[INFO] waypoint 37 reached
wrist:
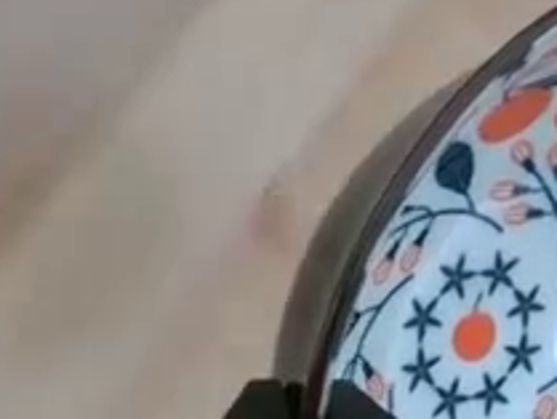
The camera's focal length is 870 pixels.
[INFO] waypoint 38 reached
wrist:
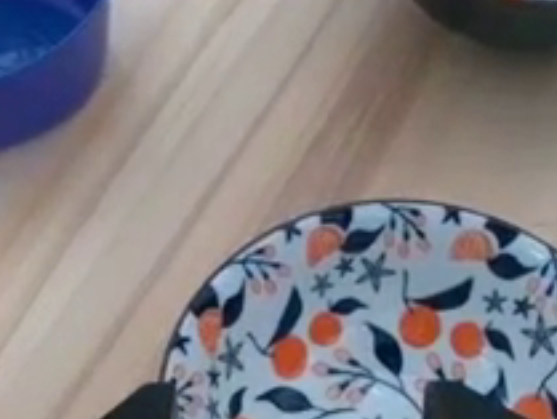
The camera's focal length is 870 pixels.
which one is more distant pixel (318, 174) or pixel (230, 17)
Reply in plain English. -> Pixel (230, 17), I'd say.
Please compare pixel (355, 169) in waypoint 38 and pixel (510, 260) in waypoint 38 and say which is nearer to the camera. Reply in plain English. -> Pixel (510, 260) in waypoint 38 sits closer.
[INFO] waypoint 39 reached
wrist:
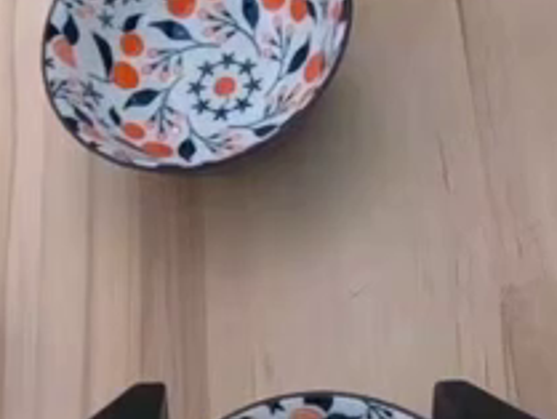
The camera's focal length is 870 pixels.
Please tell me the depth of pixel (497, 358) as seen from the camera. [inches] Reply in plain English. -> Pixel (497, 358) sits about 12.0 inches away.
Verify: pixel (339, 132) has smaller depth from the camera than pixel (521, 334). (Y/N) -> N
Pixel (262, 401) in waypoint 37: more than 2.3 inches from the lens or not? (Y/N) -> Y
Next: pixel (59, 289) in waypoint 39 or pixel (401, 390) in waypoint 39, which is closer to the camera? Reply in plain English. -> Going with pixel (401, 390) in waypoint 39.
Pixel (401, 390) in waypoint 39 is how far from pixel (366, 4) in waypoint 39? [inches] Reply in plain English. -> 6.5 inches or so.
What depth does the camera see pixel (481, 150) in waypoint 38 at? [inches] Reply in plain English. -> I'd estimate 12.8 inches.
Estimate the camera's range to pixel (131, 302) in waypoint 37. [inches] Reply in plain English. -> Estimated at 8.9 inches.
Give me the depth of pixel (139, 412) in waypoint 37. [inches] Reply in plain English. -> The depth is 9.1 inches.
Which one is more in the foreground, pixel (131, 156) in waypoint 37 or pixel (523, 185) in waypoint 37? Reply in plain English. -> Pixel (523, 185) in waypoint 37 is closer to the camera.
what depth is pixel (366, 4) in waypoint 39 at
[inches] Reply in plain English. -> Around 14.7 inches.
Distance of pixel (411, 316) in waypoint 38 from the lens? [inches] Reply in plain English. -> The camera is 10.1 inches from pixel (411, 316) in waypoint 38.
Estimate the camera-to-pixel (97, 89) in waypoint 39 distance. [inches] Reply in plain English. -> Depth: 13.7 inches.
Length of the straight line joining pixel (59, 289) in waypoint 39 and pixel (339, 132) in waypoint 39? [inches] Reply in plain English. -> Roughly 5.2 inches.
